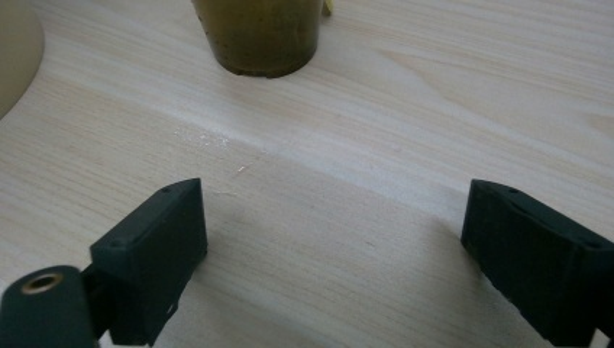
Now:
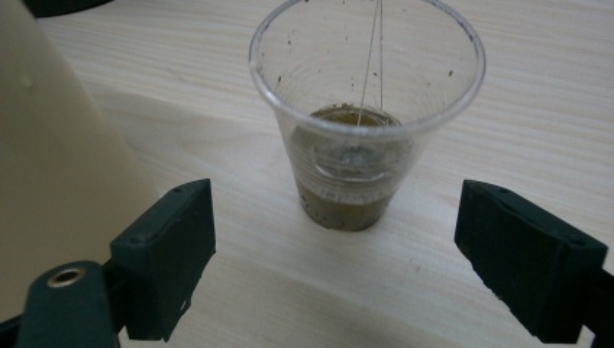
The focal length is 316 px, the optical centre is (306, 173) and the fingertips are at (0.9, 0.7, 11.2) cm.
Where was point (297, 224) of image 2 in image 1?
[203, 69]
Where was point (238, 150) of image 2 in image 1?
[149, 1]
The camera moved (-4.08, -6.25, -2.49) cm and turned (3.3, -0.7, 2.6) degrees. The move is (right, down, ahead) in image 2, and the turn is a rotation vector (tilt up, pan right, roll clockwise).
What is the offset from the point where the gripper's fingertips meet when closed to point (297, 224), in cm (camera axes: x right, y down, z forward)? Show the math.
Match in image 1: (203, 69)
Lens distortion: small
Corrected for the turn = (203, 69) rotated by (-3.3, 0.7, -2.6) degrees = (205, 94)
Shift in y = 94 - 224 = -130 px
Pixels from centre = 94 - 173 = -79 px
Depth = (focal length · move down - pixels from centre · move ahead) / shift = (316 · (-6.25) - (-79) · (-2.49)) / (-130) = (-1975 - 196.71) / (-130) = -2171.71 / (-130) = 16.7 cm
Right of the camera = (x - centre x) · depth / focal length = (297 - 306) · 16.7 / 316 = -0.5 cm
Down from the camera = (y - centre y) · depth / focal length = (224 - 173) · 16.7 / 316 = 2.7 cm
From the fingertips = (right, down, depth) - fingertips = (-0.5, 2.7, 16.7) - (0.9, 0.7, 11.2) = (-1.4, 2.0, 5.5) cm
Between the fingers? no
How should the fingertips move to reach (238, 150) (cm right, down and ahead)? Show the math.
Match in image 1: (149, 1)
Lens distortion: small
Corrected for the turn = (149, 1) rotated by (-3.3, 0.7, -2.6) degrees = (151, 32)
Shift in y = 32 - 150 = -118 px
Pixels from centre = 32 - 173 = -141 px
Depth = (focal length · move down - pixels from centre · move ahead) / shift = (316 · (-6.25) - (-141) · (-2.49)) / (-118) = (-1975 - 351.09) / (-118) = -2326.09 / (-118) = 19.7 cm
Right of the camera = (x - centre x) · depth / focal length = (238 - 306) · 19.7 / 316 = -4.2 cm
Down from the camera = (y - centre y) · depth / focal length = (150 - 173) · 19.7 / 316 = -1.4 cm
From the fingertips = (right, down, depth) - fingertips = (-4.2, -1.4, 19.7) - (0.9, 0.7, 11.2) = (-5.1, -2.1, 8.5) cm
Between the fingers? no
